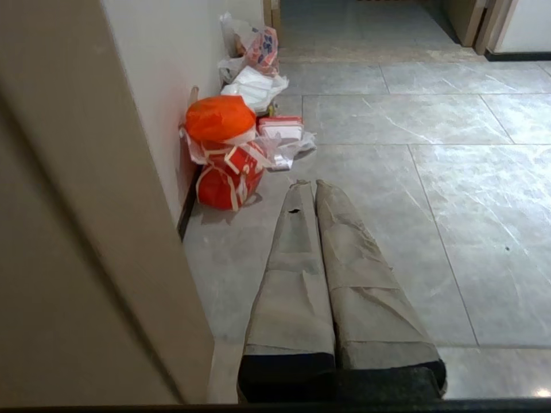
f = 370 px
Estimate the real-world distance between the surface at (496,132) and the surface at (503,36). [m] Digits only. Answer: 0.754
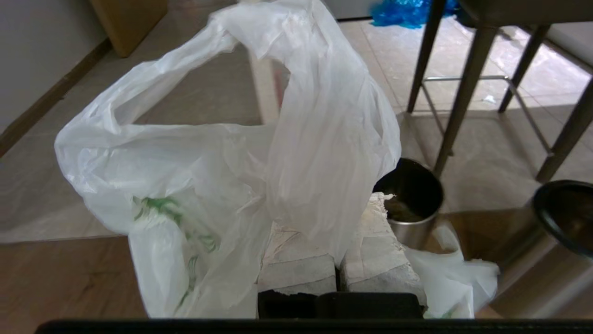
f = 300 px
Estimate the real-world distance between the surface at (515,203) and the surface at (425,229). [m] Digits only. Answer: 0.575
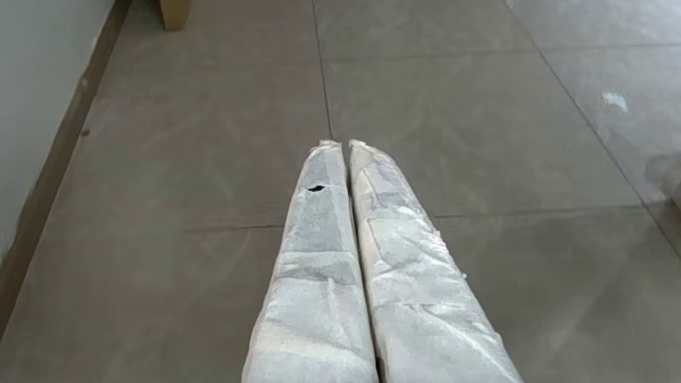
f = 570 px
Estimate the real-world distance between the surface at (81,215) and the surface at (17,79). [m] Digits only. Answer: 0.290
